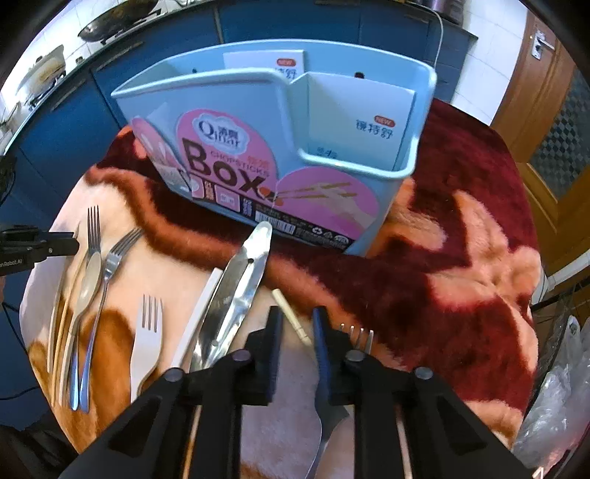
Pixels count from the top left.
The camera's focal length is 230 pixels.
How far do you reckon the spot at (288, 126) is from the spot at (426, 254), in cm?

13.5 cm

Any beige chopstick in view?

yes

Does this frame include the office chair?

no

